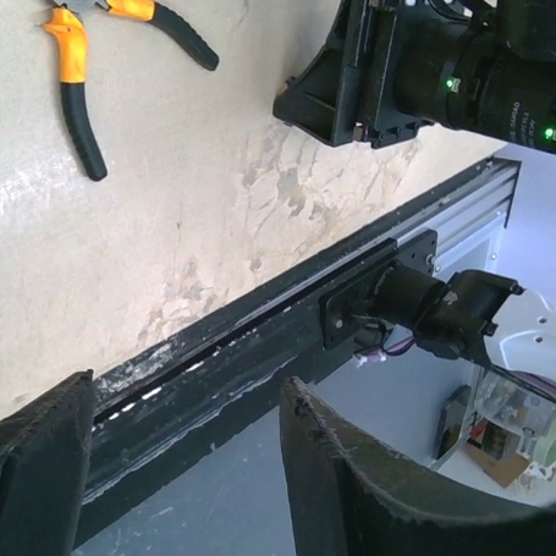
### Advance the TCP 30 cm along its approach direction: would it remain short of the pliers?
no

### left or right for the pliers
left

